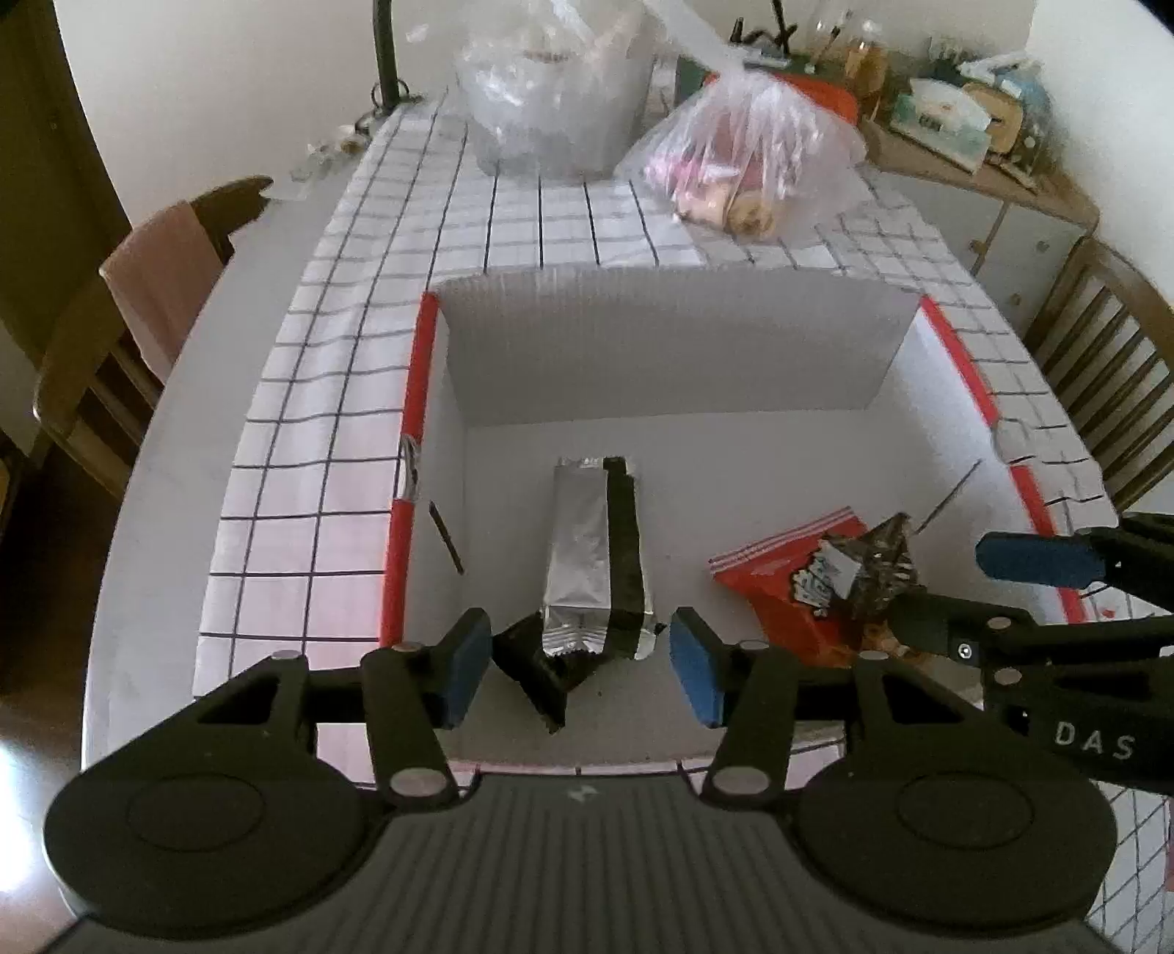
The cloth at 161,276 stays put while the foil wrapper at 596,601 is moved to it. Is that move closer to the camera or farther from the camera?
(A) closer
(B) farther
B

Estimate the width of the foil wrapper: is it above 5.8 centimetres?
(A) Yes
(B) No
B

Horizontally speaking, does the cloth at 161,276 need to move left or right to be in the middle of the image?
(A) left
(B) right
B

In the frame, is the cloth at 161,276 to the right or to the left of the foil wrapper?
(A) right
(B) left
B

Which way, up or down in the image, would the cloth at 161,276 have to slide to end up at the foil wrapper?
(A) down
(B) up
A

